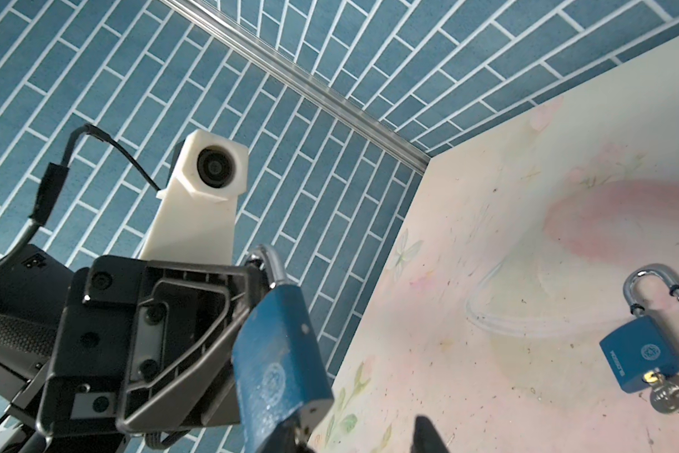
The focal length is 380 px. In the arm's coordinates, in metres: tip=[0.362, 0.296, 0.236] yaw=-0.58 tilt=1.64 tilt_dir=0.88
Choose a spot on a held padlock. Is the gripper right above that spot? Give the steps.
Held padlock: pixel (278, 362)
Where the gripper would land: (343, 437)
Gap right in the image ≈ 0.004 m
Gap up in the image ≈ 0.006 m
Image right, in the arm's axes = (cos(yaw), sin(yaw)) = (cos(-0.58), sin(-0.58)) = (0.836, -0.548)
Image up, in the arm's axes = (-sin(yaw), cos(yaw)) = (0.548, 0.836)
Move = gap right × image right + gap up × image up = 0.004 × (0.836, -0.548) + 0.006 × (0.548, 0.836) = (0.007, 0.003) m
New position = tip + move = (0.362, 0.296) + (0.007, 0.003) = (0.369, 0.299) m
Length of the move = √(0.007² + 0.003²) = 0.008 m
Lined up (within 0.02 m)? 0.008 < 0.02, so yes
